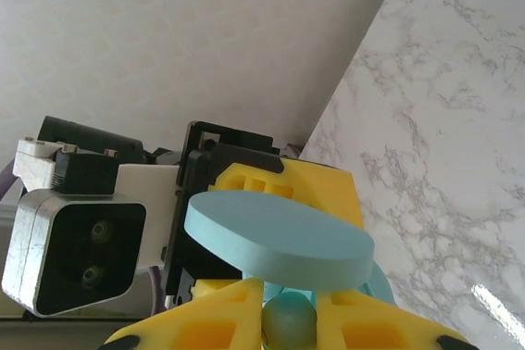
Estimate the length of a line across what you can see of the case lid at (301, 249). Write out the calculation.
Physical size ≈ 5.2 cm
Edges: (188, 207), (371, 275)
Size in pixels = √((371 - 188)² + (275 - 207)²) = 195 px
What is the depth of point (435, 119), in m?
0.504
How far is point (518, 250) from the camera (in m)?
0.377
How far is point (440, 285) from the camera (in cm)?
44.2
